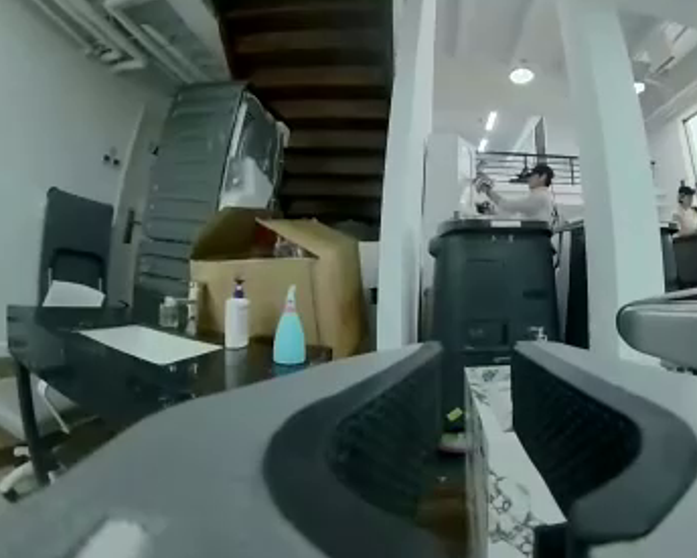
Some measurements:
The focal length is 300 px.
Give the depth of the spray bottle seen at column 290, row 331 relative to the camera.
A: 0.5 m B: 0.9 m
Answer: B: 0.9 m
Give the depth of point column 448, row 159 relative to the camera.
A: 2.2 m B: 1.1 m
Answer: A: 2.2 m
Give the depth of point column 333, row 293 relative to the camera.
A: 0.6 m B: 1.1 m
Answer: B: 1.1 m
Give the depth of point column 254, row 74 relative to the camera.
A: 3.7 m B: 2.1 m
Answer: B: 2.1 m
